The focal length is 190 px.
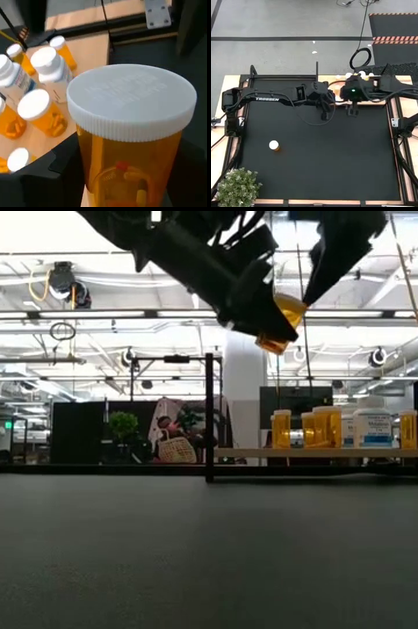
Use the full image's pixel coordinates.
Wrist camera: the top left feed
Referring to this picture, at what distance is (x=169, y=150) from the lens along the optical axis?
0.204 ft

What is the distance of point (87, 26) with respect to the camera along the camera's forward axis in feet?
1.538

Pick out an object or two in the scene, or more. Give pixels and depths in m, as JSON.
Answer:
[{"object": "large white-capped orange bottle", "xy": [131, 135], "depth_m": 0.048}, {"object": "shelf", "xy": [85, 54], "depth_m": 0.364}]

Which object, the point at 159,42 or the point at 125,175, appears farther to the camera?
the point at 159,42

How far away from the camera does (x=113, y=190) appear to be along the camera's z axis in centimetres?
7.0

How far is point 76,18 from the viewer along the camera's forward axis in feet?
1.741

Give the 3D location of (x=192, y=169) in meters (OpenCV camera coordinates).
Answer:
(0.032, 0.024, 0.066)

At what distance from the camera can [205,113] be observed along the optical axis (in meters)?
0.284

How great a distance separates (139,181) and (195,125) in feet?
0.810

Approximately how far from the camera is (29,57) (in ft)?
1.348

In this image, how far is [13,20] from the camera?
256.4 centimetres

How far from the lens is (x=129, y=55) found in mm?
395

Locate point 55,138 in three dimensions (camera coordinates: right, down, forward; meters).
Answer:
(-0.071, 0.053, 0.276)

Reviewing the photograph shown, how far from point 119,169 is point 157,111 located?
0.083 ft

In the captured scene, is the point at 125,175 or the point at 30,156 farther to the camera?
the point at 30,156

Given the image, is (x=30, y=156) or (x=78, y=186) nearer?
(x=78, y=186)

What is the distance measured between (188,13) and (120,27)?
0.399 m

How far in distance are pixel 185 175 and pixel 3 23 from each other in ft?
10.120
